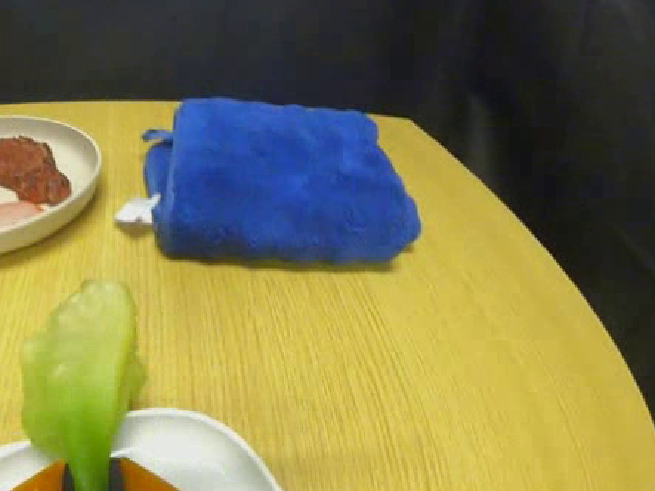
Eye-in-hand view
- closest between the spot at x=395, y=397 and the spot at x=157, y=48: the spot at x=395, y=397
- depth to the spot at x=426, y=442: 23.2 centimeters
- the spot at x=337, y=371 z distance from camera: 25.8 centimeters
